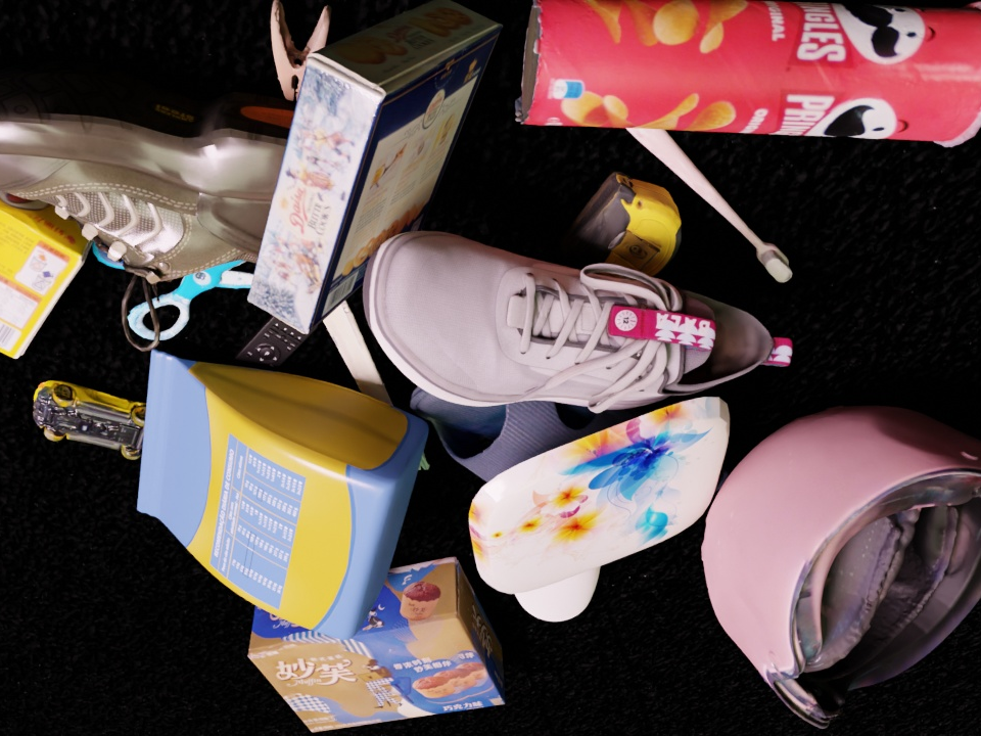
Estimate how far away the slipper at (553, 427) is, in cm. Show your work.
Edges: (413, 391), (666, 403)
True span across the view ≈ 18.5 cm
Apparent span = √((666 - 413)² + (403 - 391)²) = 253 px
Focal length ≈ 940 px
Distance from the camera = focal length · true span / apparent span = 940 · 18.5 / 253 = 68.7 cm
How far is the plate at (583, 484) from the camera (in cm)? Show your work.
Edges: (472, 548), (726, 450)
True span across the view ≈ 18.9 cm
Apparent span = √((726 - 472)² + (548 - 450)²) = 272 px
Distance from the camera = focal length · true span / apparent span = 940 · 18.9 / 272 = 65.3 cm
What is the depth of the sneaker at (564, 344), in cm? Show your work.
Edges: (362, 285), (767, 360)
True span across the view ≈ 23.9 cm
Apparent span = √((767 - 362)² + (360 - 285)²) = 412 px
Distance from the camera = focal length · true span / apparent span = 940 · 23.9 / 412 = 54.5 cm
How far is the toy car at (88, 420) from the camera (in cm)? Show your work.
Edges: (32, 405), (143, 431)
True span across the view ≈ 8.8 cm
Apparent span = √((143 - 32)² + (431 - 405)²) = 114 px
Distance from the camera = focal length · true span / apparent span = 940 · 8.8 / 114 = 72.6 cm
